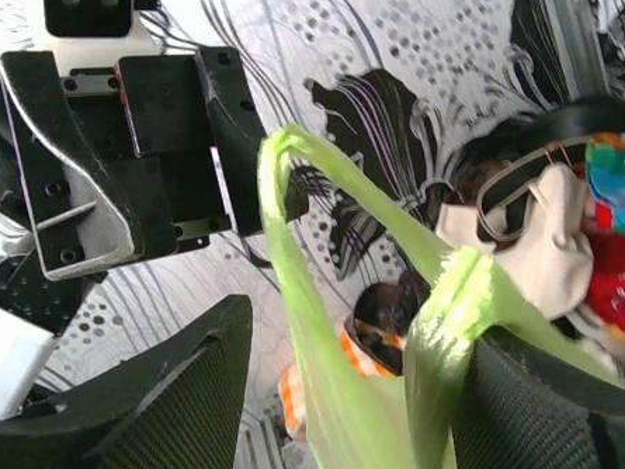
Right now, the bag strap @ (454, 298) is 3.8 cm from the gripper tips.
